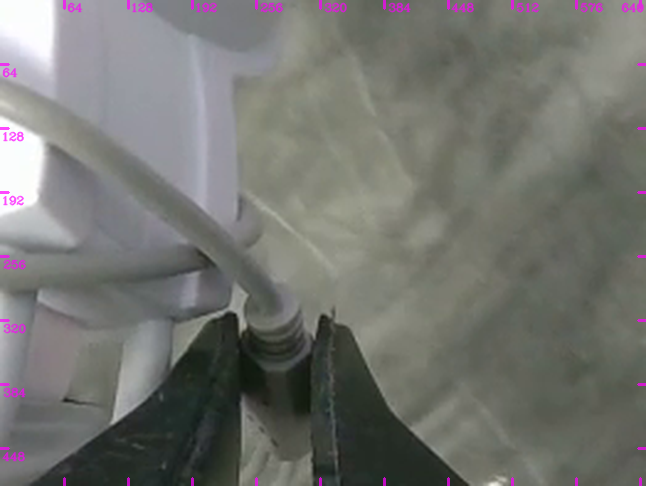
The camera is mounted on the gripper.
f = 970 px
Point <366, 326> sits 19.4 cm from the camera.
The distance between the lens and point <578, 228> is 17.4 cm.
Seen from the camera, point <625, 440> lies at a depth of 16.4 cm.
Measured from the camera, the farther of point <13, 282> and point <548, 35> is point <548, 35>.
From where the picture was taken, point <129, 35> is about 13.6 cm away.
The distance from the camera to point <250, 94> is 21.8 cm.
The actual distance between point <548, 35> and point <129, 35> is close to 8.4 cm.
